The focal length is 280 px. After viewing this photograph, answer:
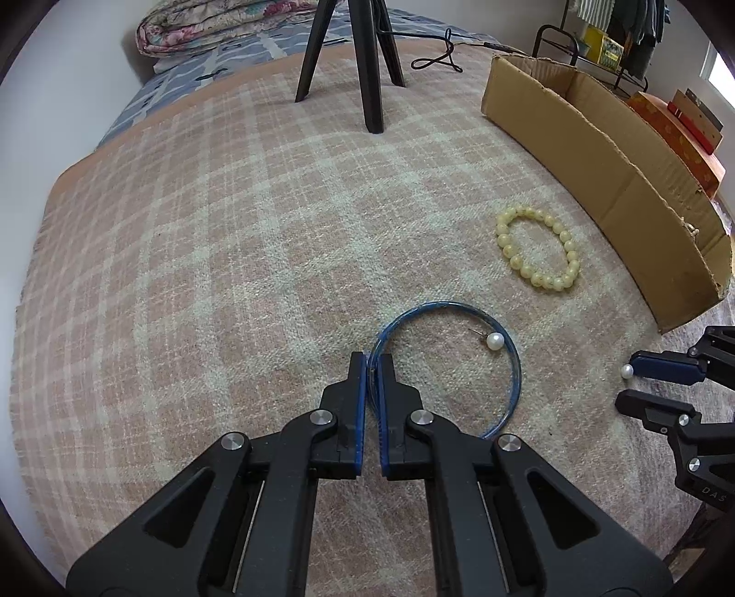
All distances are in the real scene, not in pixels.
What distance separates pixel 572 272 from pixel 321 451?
0.16 m

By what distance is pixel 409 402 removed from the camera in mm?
87

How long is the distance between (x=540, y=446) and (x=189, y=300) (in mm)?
199

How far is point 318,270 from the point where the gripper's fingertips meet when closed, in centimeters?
5.4

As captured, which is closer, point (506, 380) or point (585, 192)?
point (506, 380)

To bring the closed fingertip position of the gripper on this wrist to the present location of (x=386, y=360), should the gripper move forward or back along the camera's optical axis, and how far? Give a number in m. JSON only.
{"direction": "back", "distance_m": 0.019}

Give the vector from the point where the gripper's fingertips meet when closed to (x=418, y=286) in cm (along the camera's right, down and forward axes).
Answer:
(2.5, -3.7, 0.8)

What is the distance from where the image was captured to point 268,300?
0.451 ft

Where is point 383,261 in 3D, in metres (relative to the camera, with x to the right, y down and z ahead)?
(0.007, -0.015, 0.146)

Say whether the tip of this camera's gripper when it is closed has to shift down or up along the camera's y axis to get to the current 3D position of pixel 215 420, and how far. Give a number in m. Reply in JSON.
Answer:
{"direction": "down", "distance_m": 0.027}

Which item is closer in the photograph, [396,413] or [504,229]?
[396,413]

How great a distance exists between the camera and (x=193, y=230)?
162 millimetres

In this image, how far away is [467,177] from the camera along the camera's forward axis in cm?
17.5

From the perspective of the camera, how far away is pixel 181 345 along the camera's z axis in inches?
4.97

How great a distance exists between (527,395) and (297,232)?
149 mm

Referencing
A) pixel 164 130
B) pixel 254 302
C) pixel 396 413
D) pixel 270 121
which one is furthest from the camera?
pixel 164 130

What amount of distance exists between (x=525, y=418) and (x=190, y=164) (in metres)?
0.30

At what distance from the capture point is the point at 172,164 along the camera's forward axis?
20.3 centimetres

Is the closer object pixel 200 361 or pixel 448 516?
pixel 448 516

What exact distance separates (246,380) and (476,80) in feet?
1.28

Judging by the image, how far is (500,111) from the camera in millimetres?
189

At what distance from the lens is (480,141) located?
0.20 meters

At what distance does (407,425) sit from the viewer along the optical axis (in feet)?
0.25

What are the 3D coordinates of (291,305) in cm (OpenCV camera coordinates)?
(-3.8, 0.7, 13.6)

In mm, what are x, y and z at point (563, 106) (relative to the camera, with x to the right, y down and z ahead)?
(132, -125, 128)

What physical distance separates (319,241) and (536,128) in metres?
0.19

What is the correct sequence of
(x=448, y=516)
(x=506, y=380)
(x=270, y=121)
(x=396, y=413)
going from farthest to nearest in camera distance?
(x=270, y=121) → (x=506, y=380) → (x=396, y=413) → (x=448, y=516)
